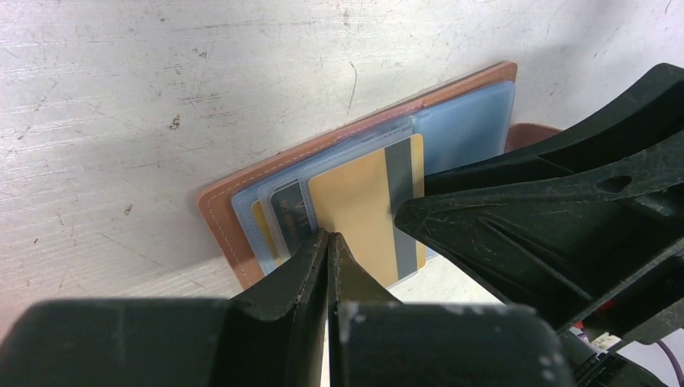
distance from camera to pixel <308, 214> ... 148 mm
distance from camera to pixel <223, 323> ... 32 mm
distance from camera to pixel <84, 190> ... 106 mm
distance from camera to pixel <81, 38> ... 87 mm
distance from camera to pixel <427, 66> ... 148 mm
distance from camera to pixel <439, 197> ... 147 mm
